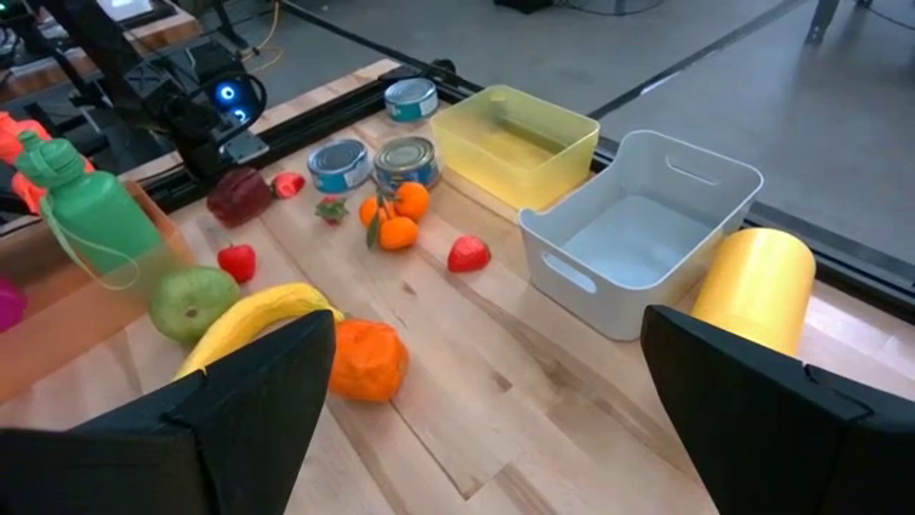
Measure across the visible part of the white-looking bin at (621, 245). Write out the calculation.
Real size ≈ 21.0 cm
Edges: (553, 298), (708, 152)
Size in the image = √((708 - 553)² + (298 - 152)²) = 213 px
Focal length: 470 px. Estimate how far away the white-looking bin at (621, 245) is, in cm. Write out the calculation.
Depth = focal length × real size / size in the image = 470 × 21.0 / 213 = 46.3 cm
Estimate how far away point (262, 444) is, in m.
0.076
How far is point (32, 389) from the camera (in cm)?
46.0
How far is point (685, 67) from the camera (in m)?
2.538
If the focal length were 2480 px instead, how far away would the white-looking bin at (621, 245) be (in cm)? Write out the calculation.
Depth = focal length × real size / size in the image = 2480 × 21.0 / 213 = 244.5 cm
